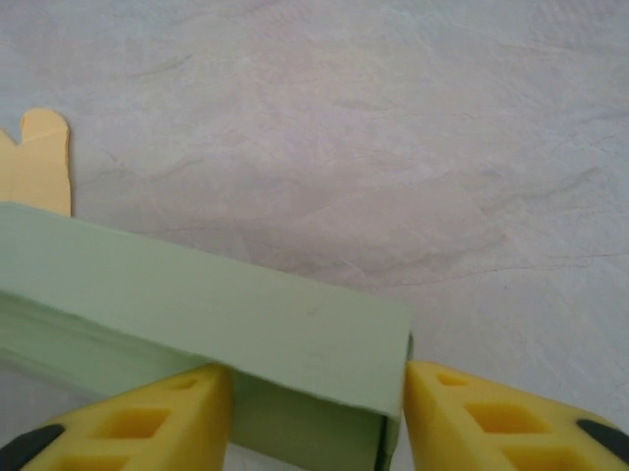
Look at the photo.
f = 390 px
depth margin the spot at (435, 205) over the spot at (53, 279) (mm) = 149
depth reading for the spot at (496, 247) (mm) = 234
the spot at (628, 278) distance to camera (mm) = 218
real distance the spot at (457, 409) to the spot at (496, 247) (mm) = 190
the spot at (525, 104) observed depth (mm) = 305
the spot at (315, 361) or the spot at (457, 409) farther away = spot at (315, 361)
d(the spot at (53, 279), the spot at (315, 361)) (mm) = 75
